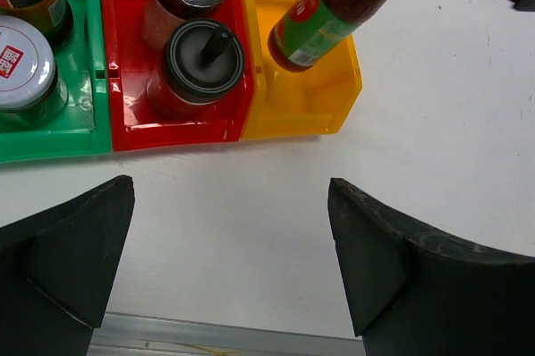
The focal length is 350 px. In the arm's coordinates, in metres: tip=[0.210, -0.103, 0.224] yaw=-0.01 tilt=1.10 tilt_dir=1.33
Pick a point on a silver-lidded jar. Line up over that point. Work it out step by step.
Silver-lidded jar: pixel (6, 61)
Going straight down, the gripper lands at: (148, 195)
Error right in the image ~ -0.110 m
Error up in the image ~ 0.082 m
Image right, in the arm's axes = (cos(yaw), sin(yaw)) = (cos(-0.01), sin(-0.01)) = (1.000, -0.010)
Image up, in the arm's axes = (-sin(yaw), cos(yaw)) = (0.010, 1.000)
Move = error right * image right + error up * image up = -0.110 * (1.000, -0.010) + 0.082 * (0.010, 1.000) = (-0.109, 0.083) m
Target = tip + move = (0.210, -0.103) + (-0.109, 0.083) = (0.101, -0.020) m
Distance to move = sqrt((-0.109)**2 + 0.083**2) = 0.137 m
Already lined up (within 0.02 m)? 0.137 >= 0.02, so no
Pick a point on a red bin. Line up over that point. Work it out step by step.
Red bin: pixel (187, 131)
Going straight down, the gripper lands at: (148, 195)
Error right in the image ~ 0.025 m
Error up in the image ~ 0.057 m
Image right, in the arm's axes = (cos(yaw), sin(yaw)) = (cos(-0.01), sin(-0.01)) = (1.000, -0.010)
Image up, in the arm's axes = (-sin(yaw), cos(yaw)) = (0.010, 1.000)
Move = error right * image right + error up * image up = 0.025 * (1.000, -0.010) + 0.057 * (0.010, 1.000) = (0.026, 0.057) m
Target = tip + move = (0.210, -0.103) + (0.026, 0.057) = (0.236, -0.046) m
Distance to move = sqrt(0.026**2 + 0.057**2) = 0.063 m
Already lined up (within 0.02 m)? 0.063 >= 0.02, so no
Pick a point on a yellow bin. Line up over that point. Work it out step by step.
Yellow bin: pixel (320, 114)
Going straight down, the gripper lands at: (148, 195)
Error right in the image ~ 0.168 m
Error up in the image ~ 0.086 m
Image right, in the arm's axes = (cos(yaw), sin(yaw)) = (cos(-0.01), sin(-0.01)) = (1.000, -0.010)
Image up, in the arm's axes = (-sin(yaw), cos(yaw)) = (0.010, 1.000)
Move = error right * image right + error up * image up = 0.168 * (1.000, -0.010) + 0.086 * (0.010, 1.000) = (0.169, 0.084) m
Target = tip + move = (0.210, -0.103) + (0.169, 0.084) = (0.379, -0.019) m
Distance to move = sqrt(0.169**2 + 0.084**2) = 0.189 m
Already lined up (within 0.02 m)? 0.189 >= 0.02, so no
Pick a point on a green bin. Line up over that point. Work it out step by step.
Green bin: pixel (35, 146)
Going straight down, the gripper lands at: (148, 195)
Error right in the image ~ -0.096 m
Error up in the image ~ 0.036 m
Image right, in the arm's axes = (cos(yaw), sin(yaw)) = (cos(-0.01), sin(-0.01)) = (1.000, -0.010)
Image up, in the arm's axes = (-sin(yaw), cos(yaw)) = (0.010, 1.000)
Move = error right * image right + error up * image up = -0.096 * (1.000, -0.010) + 0.036 * (0.010, 1.000) = (-0.096, 0.037) m
Target = tip + move = (0.210, -0.103) + (-0.096, 0.037) = (0.114, -0.066) m
Distance to move = sqrt((-0.096)**2 + 0.037**2) = 0.103 m
Already lined up (within 0.02 m)? 0.103 >= 0.02, so no
